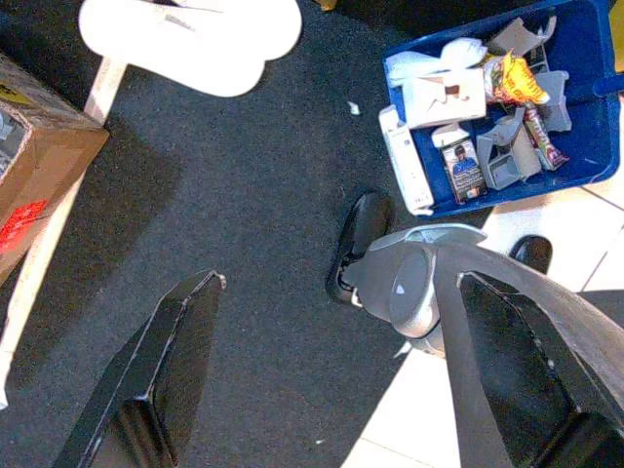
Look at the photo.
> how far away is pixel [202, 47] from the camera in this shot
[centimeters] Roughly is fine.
59 cm
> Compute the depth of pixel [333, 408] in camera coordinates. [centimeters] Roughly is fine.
73 cm
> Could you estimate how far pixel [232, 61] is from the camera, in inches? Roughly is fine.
24 in
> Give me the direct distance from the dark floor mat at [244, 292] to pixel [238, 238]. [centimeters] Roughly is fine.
9 cm
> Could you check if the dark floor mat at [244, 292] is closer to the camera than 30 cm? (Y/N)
N
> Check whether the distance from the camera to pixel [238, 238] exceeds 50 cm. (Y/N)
Y
